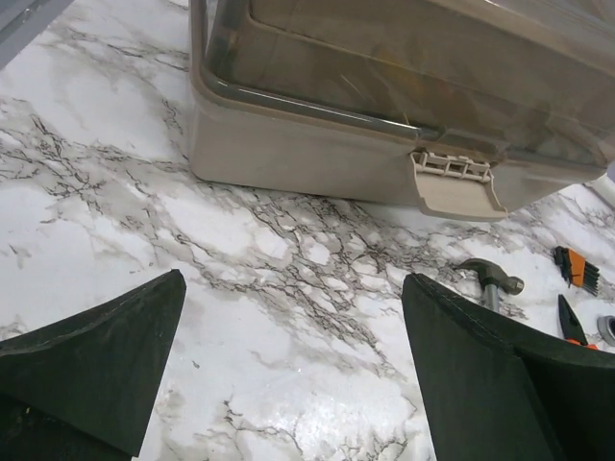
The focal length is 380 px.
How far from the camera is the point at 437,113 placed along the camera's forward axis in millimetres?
278

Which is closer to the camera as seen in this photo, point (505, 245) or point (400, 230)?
point (400, 230)

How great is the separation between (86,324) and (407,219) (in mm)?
357

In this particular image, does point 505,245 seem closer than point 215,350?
No

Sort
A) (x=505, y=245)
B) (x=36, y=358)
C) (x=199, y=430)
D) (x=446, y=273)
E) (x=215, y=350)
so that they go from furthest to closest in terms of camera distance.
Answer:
1. (x=505, y=245)
2. (x=446, y=273)
3. (x=215, y=350)
4. (x=199, y=430)
5. (x=36, y=358)

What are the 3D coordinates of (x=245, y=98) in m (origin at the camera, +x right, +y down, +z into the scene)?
(-0.040, -0.084, 0.230)

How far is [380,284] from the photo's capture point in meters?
0.352

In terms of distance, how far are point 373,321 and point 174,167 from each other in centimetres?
21.7

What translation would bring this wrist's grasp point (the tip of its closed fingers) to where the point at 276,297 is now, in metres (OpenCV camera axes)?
(-0.021, 0.031, 0.155)

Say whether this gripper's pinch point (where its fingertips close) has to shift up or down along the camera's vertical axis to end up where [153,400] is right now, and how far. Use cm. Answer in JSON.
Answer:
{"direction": "down", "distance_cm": 3.4}

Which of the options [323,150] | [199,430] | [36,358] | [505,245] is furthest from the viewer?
[505,245]

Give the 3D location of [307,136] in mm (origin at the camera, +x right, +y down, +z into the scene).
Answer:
(-2, -70, 270)

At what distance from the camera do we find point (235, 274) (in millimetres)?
300

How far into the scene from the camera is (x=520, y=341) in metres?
0.080

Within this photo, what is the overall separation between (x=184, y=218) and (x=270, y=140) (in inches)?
3.78

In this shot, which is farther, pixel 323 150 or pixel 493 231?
pixel 493 231

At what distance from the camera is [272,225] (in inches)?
13.15

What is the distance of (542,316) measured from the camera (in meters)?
0.427

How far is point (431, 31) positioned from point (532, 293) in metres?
0.347

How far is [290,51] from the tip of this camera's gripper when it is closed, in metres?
0.140

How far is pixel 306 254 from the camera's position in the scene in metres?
0.335

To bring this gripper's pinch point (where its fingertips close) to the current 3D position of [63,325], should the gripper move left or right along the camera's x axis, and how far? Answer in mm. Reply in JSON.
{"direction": "left", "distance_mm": 54}

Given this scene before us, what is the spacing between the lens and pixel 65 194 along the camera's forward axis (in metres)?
0.273

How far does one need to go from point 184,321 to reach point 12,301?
0.105 meters

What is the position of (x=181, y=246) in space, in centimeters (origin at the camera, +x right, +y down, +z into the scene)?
(-10.0, 0.9, 29.1)

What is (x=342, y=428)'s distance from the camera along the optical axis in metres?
0.278
